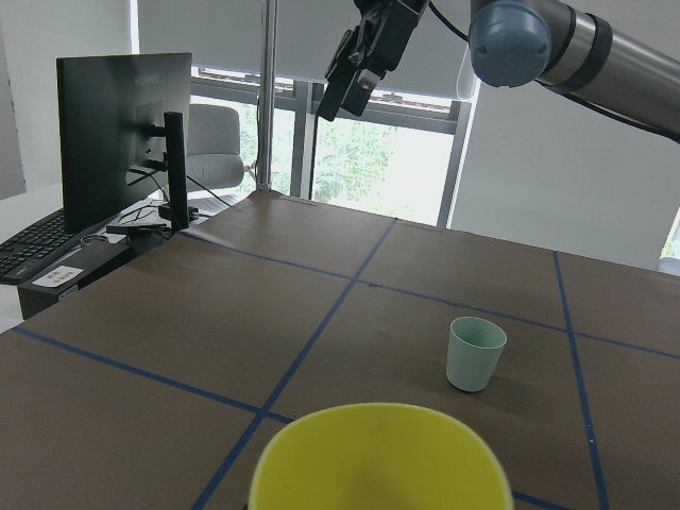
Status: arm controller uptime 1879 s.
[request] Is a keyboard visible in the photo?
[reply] Yes, it is.
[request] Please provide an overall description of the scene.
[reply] The photo shows a brown work surface divided by blue lines, with a pale green cup standing on it and a rounded yellow object in the foreground. Part of a robotic arm extends in from the upper right. A computer monitor and keyboard are at the left, and windows with partly lowered blinds are in the background.
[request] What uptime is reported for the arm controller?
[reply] The reported arm controller uptime is 1879 s.
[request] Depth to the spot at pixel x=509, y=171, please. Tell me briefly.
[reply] The camera is 226.5 centimetres from the spot at pixel x=509, y=171.
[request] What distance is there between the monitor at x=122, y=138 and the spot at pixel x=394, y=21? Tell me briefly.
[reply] Straight line: 68.6 centimetres.
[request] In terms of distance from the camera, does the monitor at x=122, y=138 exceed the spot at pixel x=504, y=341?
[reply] yes
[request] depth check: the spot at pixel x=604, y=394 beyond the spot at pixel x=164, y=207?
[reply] no
